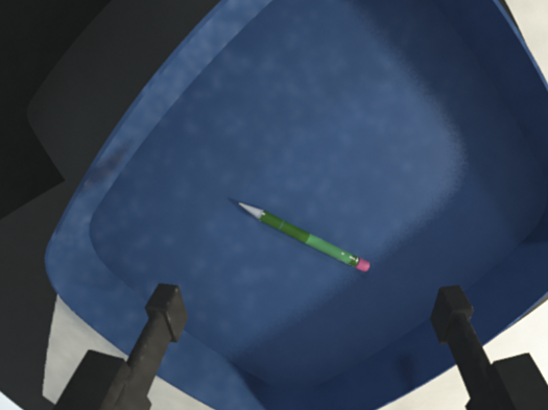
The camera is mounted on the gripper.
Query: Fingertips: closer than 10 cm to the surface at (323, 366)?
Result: No
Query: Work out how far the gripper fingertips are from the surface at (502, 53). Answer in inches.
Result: 6.4 in
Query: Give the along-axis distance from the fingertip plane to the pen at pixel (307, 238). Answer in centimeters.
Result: 8.1 cm
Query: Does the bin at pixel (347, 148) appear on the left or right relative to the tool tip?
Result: Right
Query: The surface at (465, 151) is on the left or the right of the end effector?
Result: Right
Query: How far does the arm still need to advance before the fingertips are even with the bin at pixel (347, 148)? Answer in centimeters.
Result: 9.1 cm
